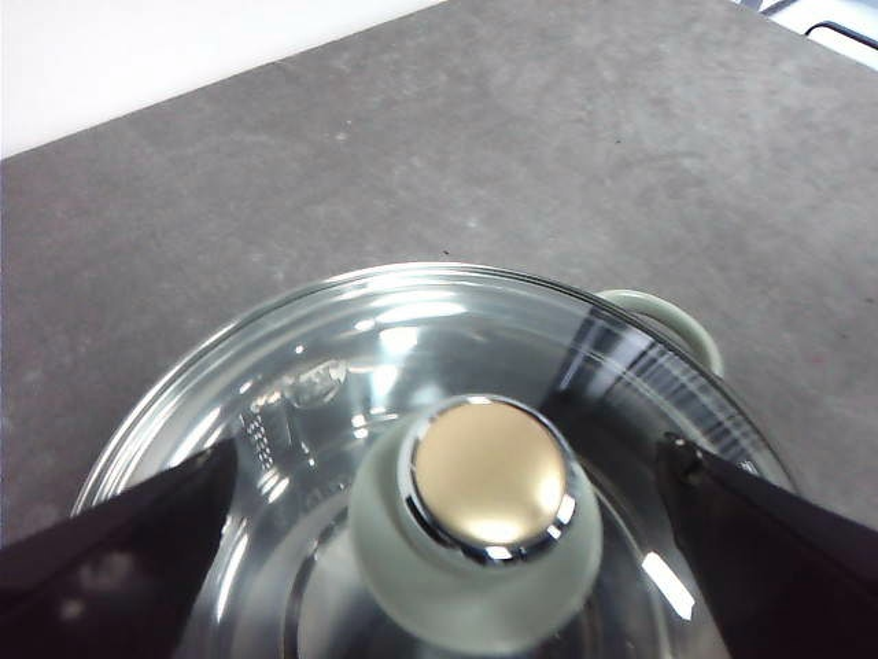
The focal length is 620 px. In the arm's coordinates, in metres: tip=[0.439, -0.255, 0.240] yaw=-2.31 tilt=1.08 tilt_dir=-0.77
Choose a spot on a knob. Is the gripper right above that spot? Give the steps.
Knob: at (475, 522)
Going straight down, the gripper lands at: (441, 514)
Error right in the picture ≈ 0.008 m
Error up in the picture ≈ -0.002 m
Picture right, in the arm's axes = (cos(yaw), sin(yaw)) = (cos(-2.31), sin(-2.31)) = (-0.674, -0.739)
Picture up, in the arm's axes = (-sin(yaw), cos(yaw)) = (0.739, -0.674)
Move = error right × picture right + error up × picture up = 0.008 × (-0.674, -0.739) + (-0.002) × (0.739, -0.674) = (-0.007, -0.005) m
New position = tip + move = (0.439, -0.255) + (-0.007, -0.005) = (0.432, -0.260) m
Length of the move = √((-0.007)² + (-0.005)²) = 0.009 m
Lined up (within 0.02 m)? 0.009 < 0.02, so yes
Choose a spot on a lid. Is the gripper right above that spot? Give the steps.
Lid: at (345, 372)
Going straight down, the gripper lands at: (441, 514)
Error right in the picture ≈ -0.038 m
Error up in the picture ≈ 0.094 m
Picture right, in the arm's axes = (cos(yaw), sin(yaw)) = (cos(-2.31), sin(-2.31)) = (-0.674, -0.739)
Picture up, in the arm's axes = (-sin(yaw), cos(yaw)) = (0.739, -0.674)
Move = error right × picture right + error up × picture up = -0.038 × (-0.674, -0.739) + 0.094 × (0.739, -0.674) = (0.095, -0.035) m
New position = tip + move = (0.439, -0.255) + (0.095, -0.035) = (0.534, -0.290) m
Length of the move = √(0.095² + (-0.035)²) = 0.101 m
Lined up (within 0.02 m)? 0.101 ≥ 0.02, so no
